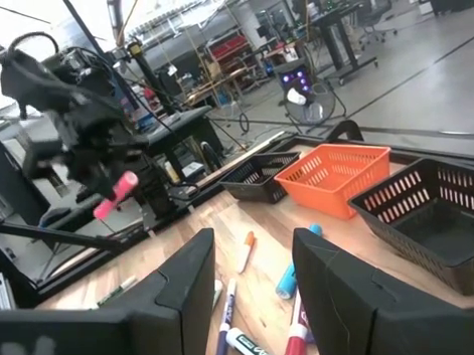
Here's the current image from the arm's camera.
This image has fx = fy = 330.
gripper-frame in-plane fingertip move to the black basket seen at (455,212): 10 inches to the right and 4 inches down
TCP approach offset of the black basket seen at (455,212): 9 inches
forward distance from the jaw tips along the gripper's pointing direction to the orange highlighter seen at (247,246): 13 inches
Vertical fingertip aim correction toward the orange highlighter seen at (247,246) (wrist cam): down
